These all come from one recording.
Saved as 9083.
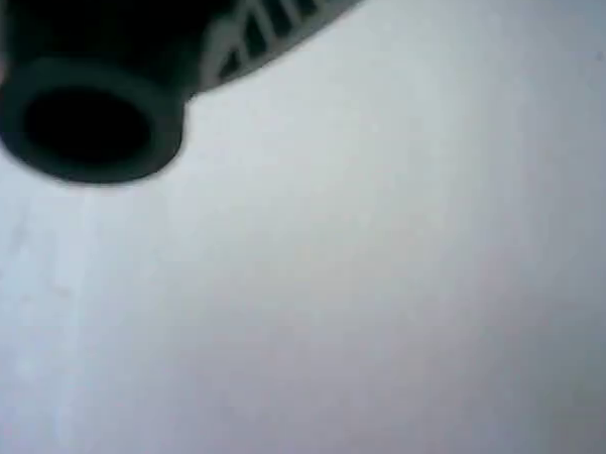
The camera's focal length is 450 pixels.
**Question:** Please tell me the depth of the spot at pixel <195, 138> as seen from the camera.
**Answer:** 20.6 cm

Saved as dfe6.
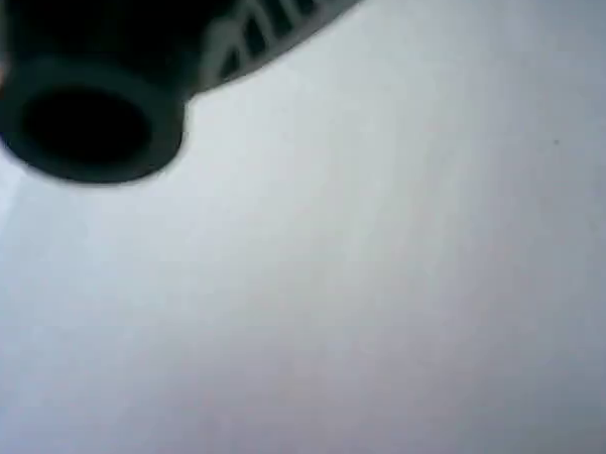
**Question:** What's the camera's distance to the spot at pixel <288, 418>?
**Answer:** 23.1 cm

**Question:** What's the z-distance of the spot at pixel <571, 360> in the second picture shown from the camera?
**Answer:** 22.8 cm

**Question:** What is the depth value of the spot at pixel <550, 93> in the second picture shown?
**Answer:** 21.3 cm

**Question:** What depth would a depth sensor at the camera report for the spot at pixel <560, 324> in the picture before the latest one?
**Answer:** 21.4 cm

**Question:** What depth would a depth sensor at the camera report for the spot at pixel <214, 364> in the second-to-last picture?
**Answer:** 22.1 cm

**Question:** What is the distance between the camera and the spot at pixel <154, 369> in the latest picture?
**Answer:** 22.8 cm

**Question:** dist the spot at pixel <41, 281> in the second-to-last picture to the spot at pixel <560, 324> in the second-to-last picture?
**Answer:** 24.6 cm

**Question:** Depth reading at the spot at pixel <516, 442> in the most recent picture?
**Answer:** 23.3 cm

